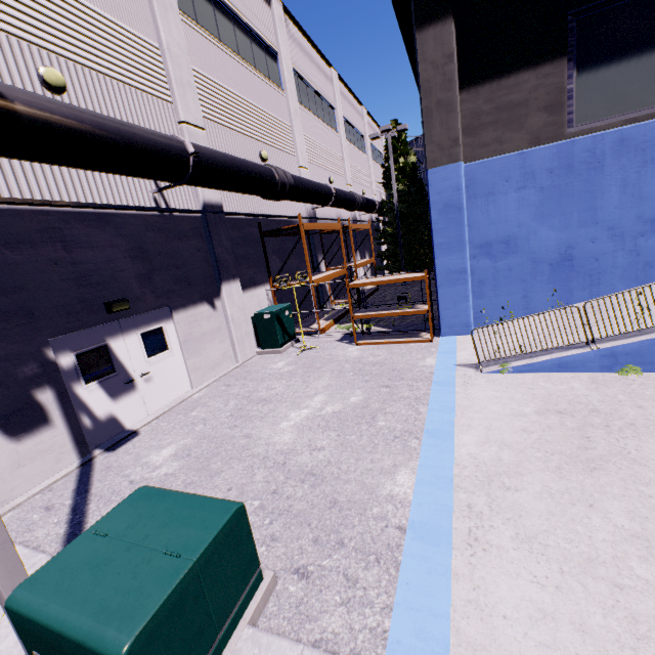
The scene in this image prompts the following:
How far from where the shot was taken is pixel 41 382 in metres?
6.15

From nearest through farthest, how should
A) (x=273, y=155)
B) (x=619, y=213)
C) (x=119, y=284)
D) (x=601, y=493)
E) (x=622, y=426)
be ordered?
(x=601, y=493) → (x=622, y=426) → (x=119, y=284) → (x=619, y=213) → (x=273, y=155)

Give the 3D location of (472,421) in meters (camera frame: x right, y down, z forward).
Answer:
(2.54, 1.64, 5.75)

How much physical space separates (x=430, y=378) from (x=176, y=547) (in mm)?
6312

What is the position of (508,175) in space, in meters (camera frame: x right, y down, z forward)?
(5.07, -4.26, 9.19)

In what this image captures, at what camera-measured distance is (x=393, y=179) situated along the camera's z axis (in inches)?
856

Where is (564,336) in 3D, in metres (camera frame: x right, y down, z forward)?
(5.57, 0.20, 7.70)

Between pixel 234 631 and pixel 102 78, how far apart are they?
10.7m

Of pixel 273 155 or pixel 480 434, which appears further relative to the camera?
pixel 273 155

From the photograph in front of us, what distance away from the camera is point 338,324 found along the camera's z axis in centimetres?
1384

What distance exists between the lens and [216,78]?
1132 cm

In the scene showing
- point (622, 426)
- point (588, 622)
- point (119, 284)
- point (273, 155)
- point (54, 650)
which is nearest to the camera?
point (54, 650)

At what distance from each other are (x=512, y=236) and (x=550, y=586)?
29.2 ft

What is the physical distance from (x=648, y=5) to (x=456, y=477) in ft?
37.1

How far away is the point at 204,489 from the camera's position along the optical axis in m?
5.21

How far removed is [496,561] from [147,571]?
324cm

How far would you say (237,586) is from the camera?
3045mm

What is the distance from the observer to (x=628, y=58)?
7.82m

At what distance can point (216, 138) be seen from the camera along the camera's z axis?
36.5 feet

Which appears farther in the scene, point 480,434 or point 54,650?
point 480,434

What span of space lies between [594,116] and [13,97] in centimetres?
1205

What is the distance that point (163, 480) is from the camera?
562 cm

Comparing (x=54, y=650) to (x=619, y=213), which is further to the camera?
(x=619, y=213)
